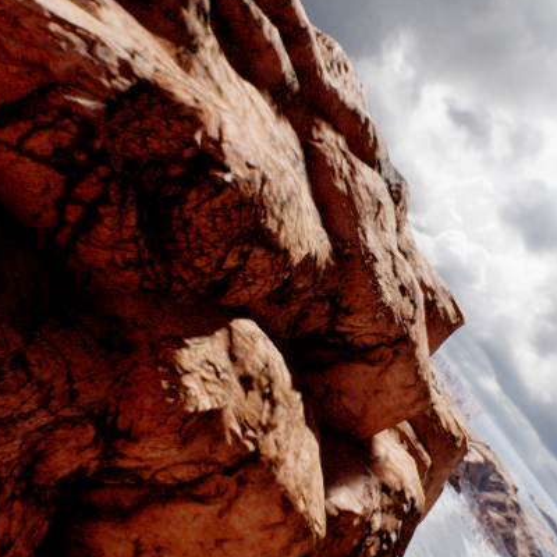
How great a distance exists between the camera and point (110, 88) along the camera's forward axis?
1857 cm

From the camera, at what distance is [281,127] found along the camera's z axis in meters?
29.6

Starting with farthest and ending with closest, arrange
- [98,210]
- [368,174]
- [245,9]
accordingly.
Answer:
[368,174] > [245,9] > [98,210]

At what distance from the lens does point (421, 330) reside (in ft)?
116

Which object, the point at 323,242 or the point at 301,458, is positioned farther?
the point at 323,242

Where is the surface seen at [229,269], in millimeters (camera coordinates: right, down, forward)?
(-2205, -410, 21601)

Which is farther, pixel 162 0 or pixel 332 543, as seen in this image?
pixel 332 543

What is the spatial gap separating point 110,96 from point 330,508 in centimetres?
2580

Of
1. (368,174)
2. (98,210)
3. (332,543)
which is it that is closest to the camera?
(98,210)

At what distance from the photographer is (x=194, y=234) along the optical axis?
805 inches

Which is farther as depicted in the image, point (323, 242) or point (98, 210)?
point (323, 242)

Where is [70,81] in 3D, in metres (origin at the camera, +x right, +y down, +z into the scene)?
(-7.57, -7.30, 18.06)

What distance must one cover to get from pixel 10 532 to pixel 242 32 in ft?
89.9

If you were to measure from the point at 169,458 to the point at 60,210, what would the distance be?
11.2 metres

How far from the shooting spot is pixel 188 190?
19.9m

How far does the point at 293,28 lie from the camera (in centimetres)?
3070

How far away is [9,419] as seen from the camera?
17.4m

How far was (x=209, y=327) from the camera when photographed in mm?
22500

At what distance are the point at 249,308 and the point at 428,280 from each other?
829 inches

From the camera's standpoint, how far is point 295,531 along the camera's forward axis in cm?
2394

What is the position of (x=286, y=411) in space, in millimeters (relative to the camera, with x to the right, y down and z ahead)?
(525, 7320, 24423)

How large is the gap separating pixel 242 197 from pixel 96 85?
6.75 metres

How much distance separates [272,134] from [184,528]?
21873 millimetres
